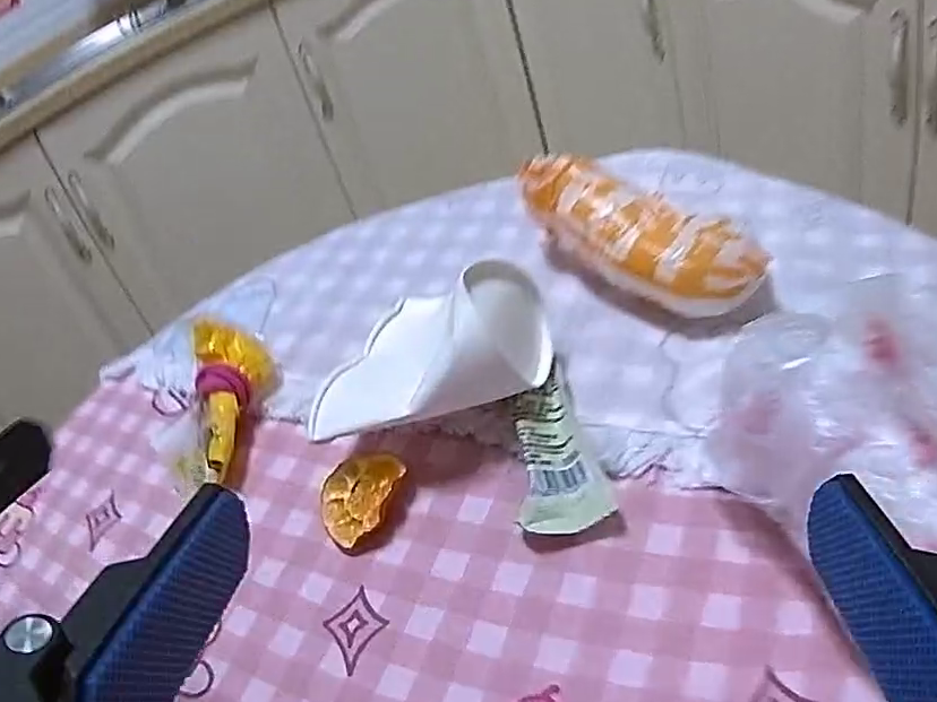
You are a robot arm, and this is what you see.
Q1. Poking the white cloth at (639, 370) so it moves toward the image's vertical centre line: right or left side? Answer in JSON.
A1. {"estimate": "right"}

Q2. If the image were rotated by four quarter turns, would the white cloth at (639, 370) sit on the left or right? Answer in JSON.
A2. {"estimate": "right"}

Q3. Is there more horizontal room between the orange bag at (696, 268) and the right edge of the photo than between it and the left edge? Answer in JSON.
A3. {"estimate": "no"}

